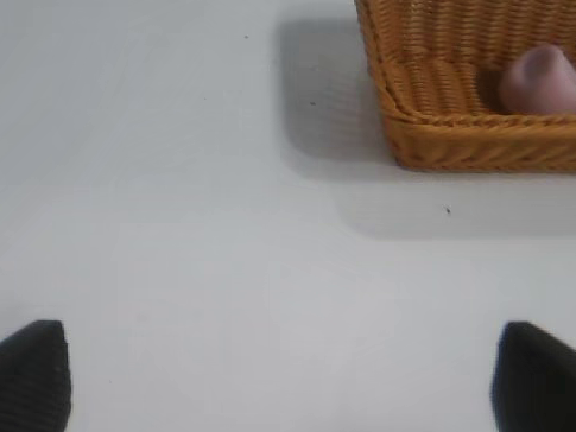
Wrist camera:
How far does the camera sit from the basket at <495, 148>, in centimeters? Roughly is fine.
44 cm
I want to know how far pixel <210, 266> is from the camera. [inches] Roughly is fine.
17 in
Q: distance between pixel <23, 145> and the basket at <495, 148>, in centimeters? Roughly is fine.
36 cm
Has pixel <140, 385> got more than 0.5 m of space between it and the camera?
no
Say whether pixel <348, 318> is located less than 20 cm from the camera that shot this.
no
